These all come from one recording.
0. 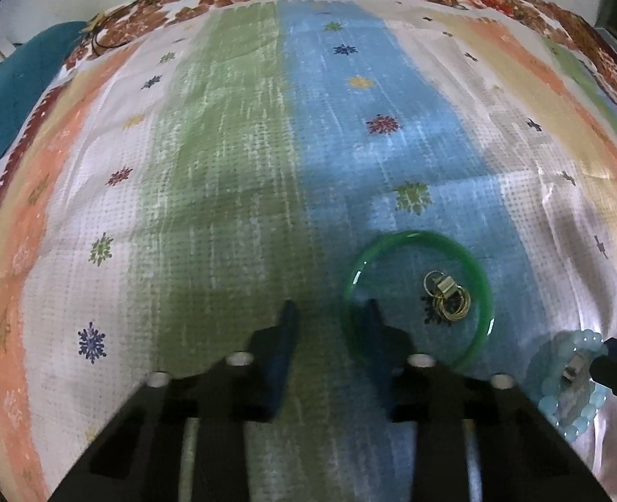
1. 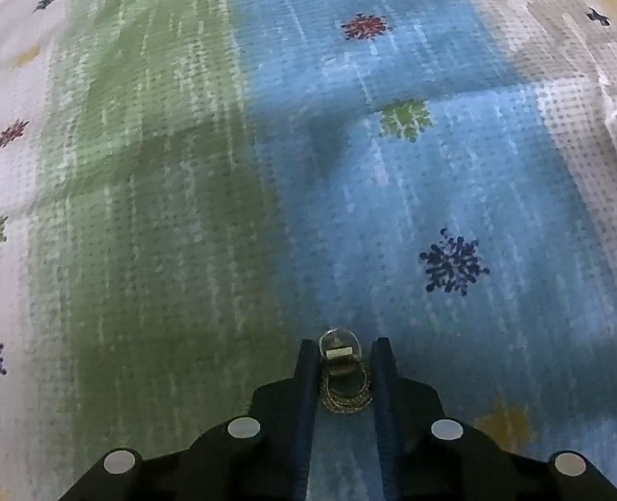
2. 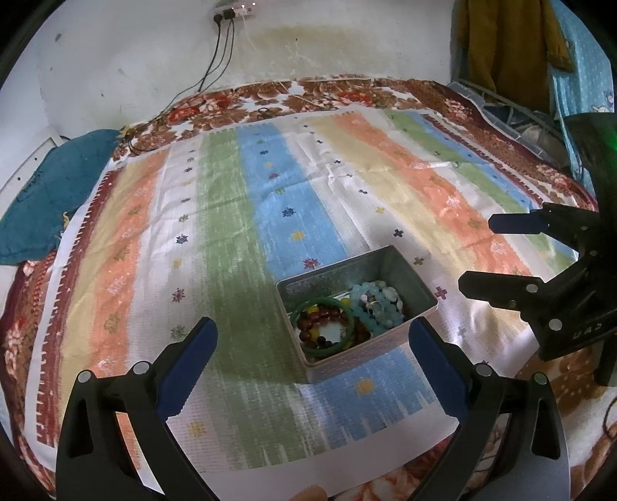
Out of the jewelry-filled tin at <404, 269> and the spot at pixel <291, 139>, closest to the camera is the jewelry-filled tin at <404, 269>.
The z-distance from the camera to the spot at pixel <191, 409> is 18.6 cm.
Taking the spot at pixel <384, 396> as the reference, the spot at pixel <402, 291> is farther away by 6.0 cm.
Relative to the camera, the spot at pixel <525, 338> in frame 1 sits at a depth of 11.7 cm.
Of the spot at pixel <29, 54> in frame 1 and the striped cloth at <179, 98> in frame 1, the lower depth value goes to the striped cloth at <179, 98> in frame 1.
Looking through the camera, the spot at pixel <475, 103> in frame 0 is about 16.6 cm away.
